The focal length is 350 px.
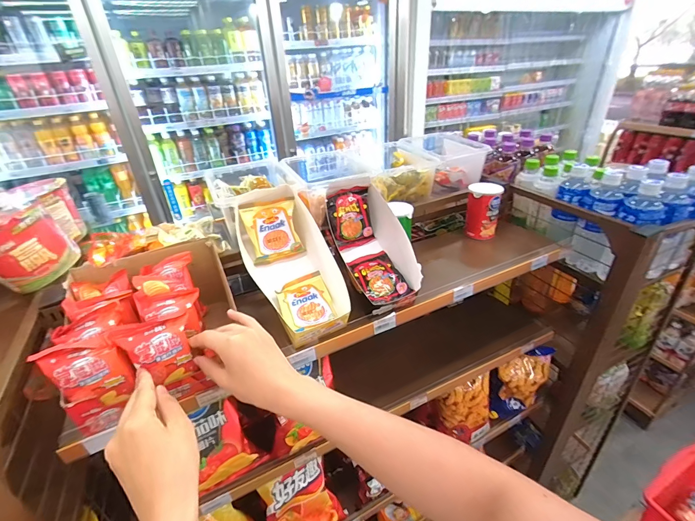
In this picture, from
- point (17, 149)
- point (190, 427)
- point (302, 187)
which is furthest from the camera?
point (17, 149)

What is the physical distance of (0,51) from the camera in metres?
1.45

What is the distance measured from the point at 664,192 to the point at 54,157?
2.27 meters

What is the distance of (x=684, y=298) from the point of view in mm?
2105

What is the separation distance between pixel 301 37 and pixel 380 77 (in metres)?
0.52

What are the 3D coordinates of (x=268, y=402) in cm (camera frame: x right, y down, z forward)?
(-8.5, 15.3, 37.2)

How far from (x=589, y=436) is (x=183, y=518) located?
4.795 feet

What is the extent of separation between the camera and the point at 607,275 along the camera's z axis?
0.73 meters

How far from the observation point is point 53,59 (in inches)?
60.52

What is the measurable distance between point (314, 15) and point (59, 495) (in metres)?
2.22

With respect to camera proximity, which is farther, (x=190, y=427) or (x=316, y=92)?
(x=316, y=92)

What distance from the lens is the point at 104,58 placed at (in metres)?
1.42

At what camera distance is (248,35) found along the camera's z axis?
1797mm

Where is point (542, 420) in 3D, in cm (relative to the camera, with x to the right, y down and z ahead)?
(58.4, 47.8, 103.4)

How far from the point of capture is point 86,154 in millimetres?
1693

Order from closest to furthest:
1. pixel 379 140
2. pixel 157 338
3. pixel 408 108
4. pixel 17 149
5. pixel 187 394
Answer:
pixel 157 338, pixel 187 394, pixel 17 149, pixel 408 108, pixel 379 140

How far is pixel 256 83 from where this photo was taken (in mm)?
1923

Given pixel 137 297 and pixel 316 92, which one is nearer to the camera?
pixel 137 297

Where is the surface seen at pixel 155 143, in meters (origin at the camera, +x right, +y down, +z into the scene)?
(-1.019, -0.625, 1.838)

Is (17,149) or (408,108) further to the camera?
(408,108)

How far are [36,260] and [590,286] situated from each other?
3.449 feet

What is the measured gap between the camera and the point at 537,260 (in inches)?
26.92

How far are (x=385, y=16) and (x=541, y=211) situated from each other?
1.70m
